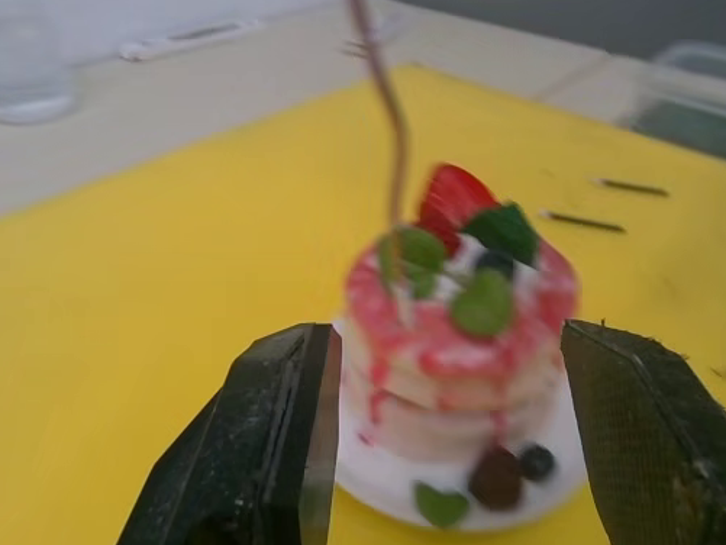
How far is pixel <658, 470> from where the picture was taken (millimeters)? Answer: 62 millimeters
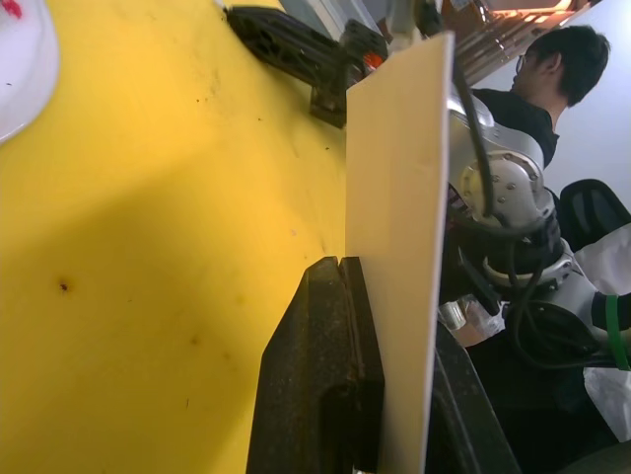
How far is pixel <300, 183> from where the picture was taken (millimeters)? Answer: 230 millimeters
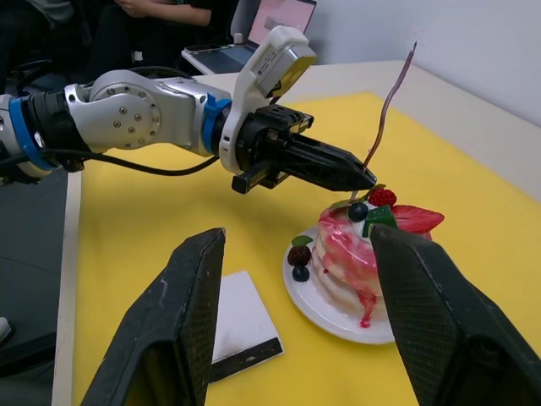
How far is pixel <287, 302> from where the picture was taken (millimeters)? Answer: 269 millimeters
